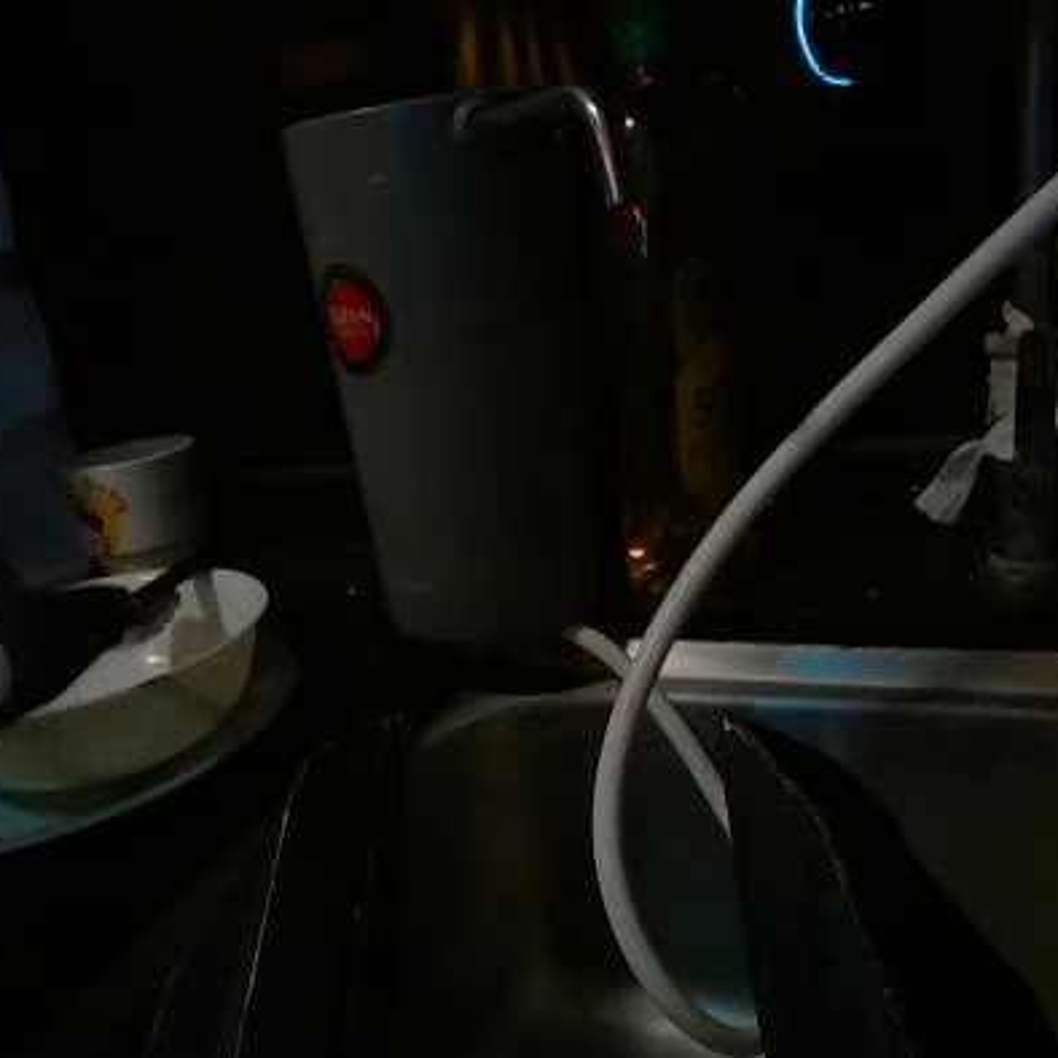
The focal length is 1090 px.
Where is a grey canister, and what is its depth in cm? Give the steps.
Pixel: (441, 205)
Opposite edges: (437, 98), (554, 631)
Size in the image = sqrt((554 - 437)^2 + (631 - 98)^2) = 546 px
True size: about 23.9 cm
Distance = focal length * true size / size in the image = 1090 * 23.9 / 546 = 47.7 cm
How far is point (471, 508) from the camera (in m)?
0.493
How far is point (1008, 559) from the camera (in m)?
0.492
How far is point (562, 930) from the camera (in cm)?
54.1
